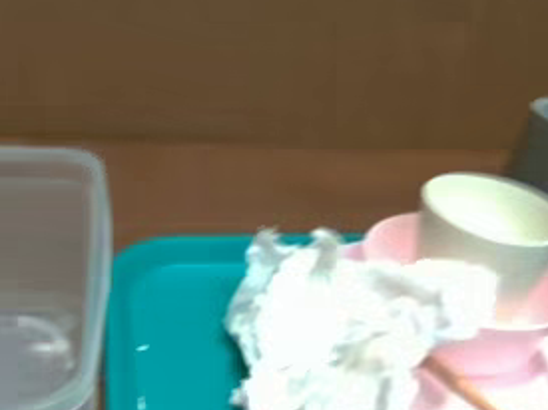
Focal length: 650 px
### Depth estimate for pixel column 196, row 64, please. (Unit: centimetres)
Estimated at 57.5 centimetres.

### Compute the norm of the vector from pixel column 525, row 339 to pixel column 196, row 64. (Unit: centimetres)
Best guess: 36.4 centimetres.

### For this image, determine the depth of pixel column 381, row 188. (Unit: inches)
It's about 22.6 inches away.

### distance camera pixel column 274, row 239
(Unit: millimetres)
Pixel column 274, row 239 sits about 357 millimetres away.

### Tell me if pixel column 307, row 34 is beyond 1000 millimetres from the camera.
no

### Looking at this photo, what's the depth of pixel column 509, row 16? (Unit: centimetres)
It's roughly 63.0 centimetres from the lens.

